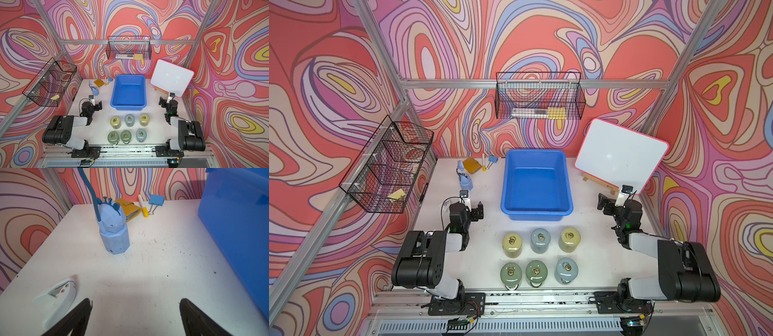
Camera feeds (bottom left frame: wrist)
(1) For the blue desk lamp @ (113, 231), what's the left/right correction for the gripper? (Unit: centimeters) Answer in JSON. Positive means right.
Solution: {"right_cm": -4.0}
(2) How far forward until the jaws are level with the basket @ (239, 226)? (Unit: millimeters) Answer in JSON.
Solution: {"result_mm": 95}
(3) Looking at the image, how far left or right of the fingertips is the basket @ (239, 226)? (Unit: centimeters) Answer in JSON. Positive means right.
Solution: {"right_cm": 17.6}
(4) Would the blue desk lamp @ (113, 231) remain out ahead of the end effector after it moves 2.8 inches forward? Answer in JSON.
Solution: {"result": true}
